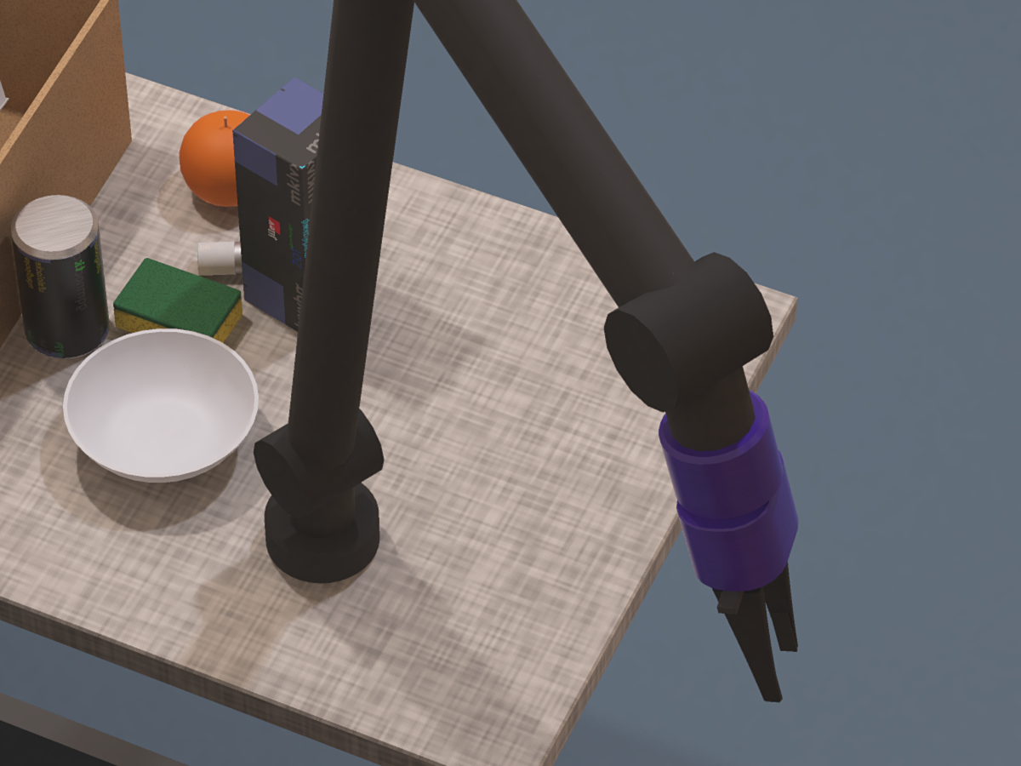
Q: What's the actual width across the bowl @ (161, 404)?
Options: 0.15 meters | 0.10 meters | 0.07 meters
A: 0.15 meters
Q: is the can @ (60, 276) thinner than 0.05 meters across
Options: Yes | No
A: No
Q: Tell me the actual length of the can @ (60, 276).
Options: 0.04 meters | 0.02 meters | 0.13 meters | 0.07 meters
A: 0.13 meters
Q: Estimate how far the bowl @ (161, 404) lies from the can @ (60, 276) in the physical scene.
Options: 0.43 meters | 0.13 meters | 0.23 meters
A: 0.13 meters
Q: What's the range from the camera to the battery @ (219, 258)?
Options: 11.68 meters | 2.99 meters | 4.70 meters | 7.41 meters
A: 2.99 meters
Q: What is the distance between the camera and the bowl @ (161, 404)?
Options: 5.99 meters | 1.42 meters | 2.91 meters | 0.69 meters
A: 2.91 meters
